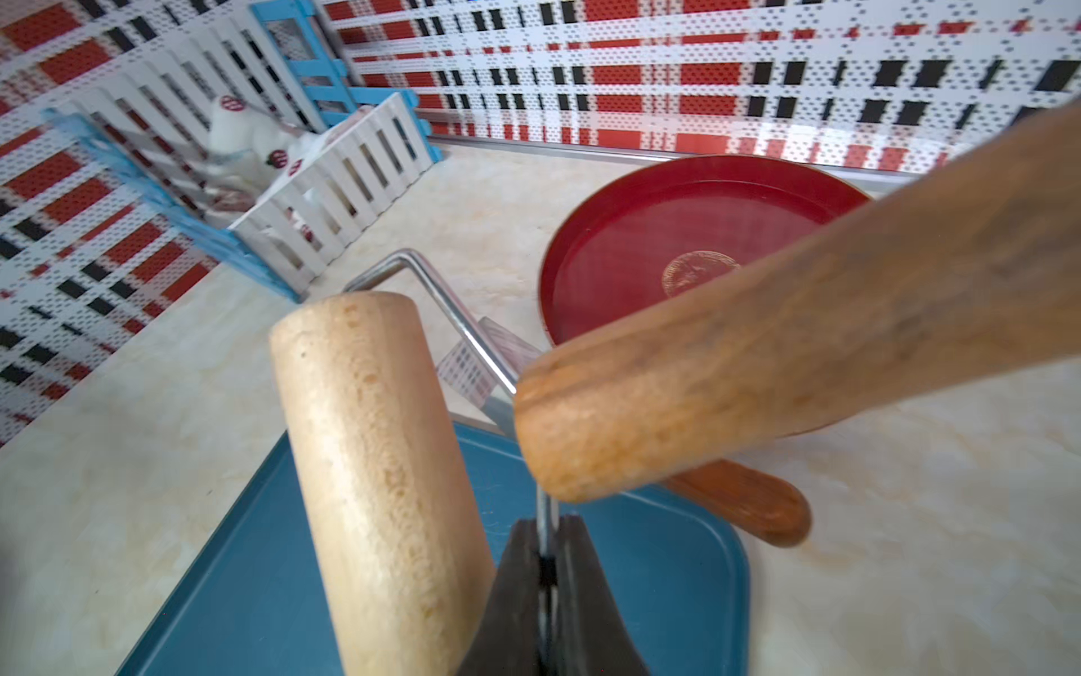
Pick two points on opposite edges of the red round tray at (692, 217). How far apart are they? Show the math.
Actual span ≈ 28.4 cm
Edge pixels: (539, 282), (811, 167)
Span in the image = √((811 - 539)² + (282 - 167)²) = 295 px
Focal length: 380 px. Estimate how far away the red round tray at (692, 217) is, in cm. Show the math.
Depth = focal length × actual span / span in the image = 380 × 28.4 / 295 = 36.6 cm
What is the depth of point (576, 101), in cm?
53.3
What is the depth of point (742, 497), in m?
0.16
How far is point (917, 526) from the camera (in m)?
0.22
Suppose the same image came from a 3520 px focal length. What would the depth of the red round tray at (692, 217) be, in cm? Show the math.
Depth = focal length × actual span / span in the image = 3520 × 28.4 / 295 = 338.9 cm
